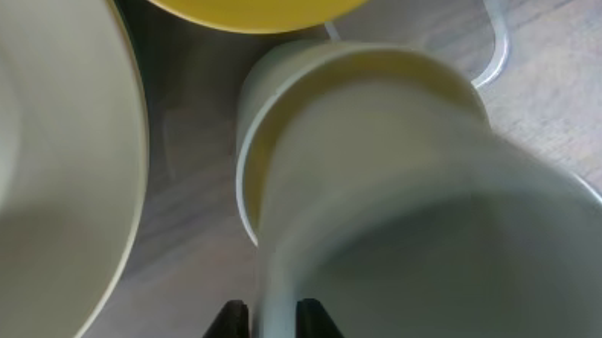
Could you figure out which of pixel (209, 203) and pixel (55, 2) is farther away? Return JSON.
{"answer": "pixel (209, 203)"}
Could you figure out which of pixel (87, 67) and pixel (392, 29) is farther away? Return JSON.
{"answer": "pixel (392, 29)"}
Could you figure out which of pixel (61, 227) and pixel (80, 47) is farther away? Return JSON.
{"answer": "pixel (61, 227)"}
